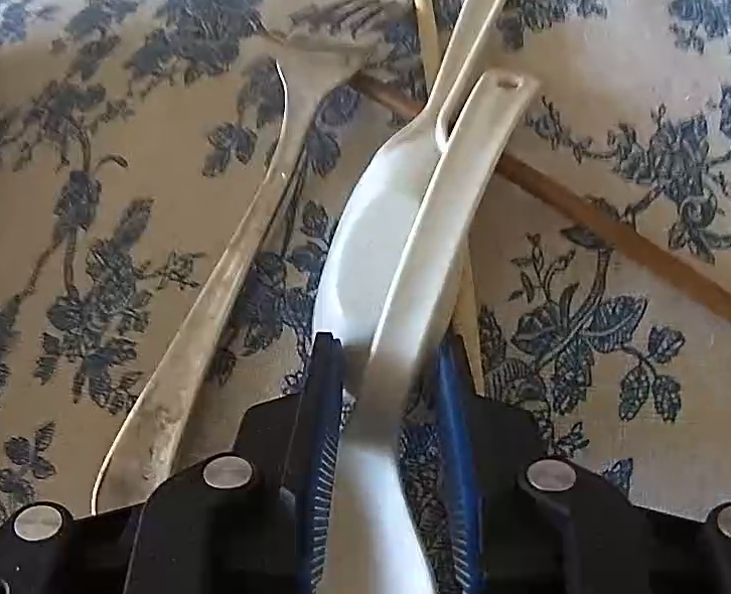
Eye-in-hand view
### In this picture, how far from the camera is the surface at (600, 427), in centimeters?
12.2cm

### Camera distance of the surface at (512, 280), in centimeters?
14.0cm

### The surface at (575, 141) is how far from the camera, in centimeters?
15.2cm

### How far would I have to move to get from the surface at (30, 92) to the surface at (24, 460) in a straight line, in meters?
0.140m

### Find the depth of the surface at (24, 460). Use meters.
0.141m

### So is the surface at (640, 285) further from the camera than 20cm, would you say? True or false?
false

